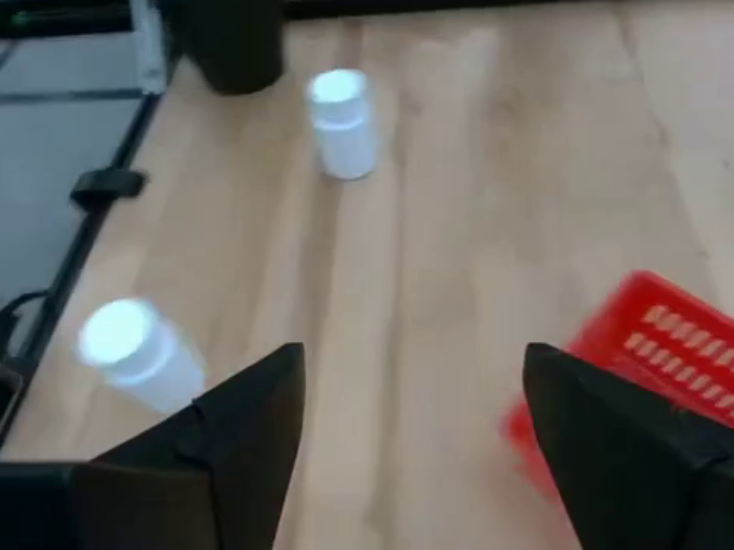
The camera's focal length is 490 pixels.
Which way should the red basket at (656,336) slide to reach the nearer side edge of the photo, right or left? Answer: right
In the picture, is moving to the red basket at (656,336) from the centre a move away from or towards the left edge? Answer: away from
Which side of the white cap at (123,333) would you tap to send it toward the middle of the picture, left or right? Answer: left
